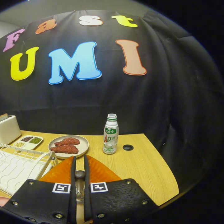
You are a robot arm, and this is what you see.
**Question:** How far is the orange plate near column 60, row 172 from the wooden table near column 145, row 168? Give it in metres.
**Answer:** About 0.346 m

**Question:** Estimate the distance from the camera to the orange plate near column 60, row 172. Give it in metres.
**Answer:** About 0.076 m

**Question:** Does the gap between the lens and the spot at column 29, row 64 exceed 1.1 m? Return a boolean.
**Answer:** False

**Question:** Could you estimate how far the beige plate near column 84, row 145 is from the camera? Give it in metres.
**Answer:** About 0.459 m

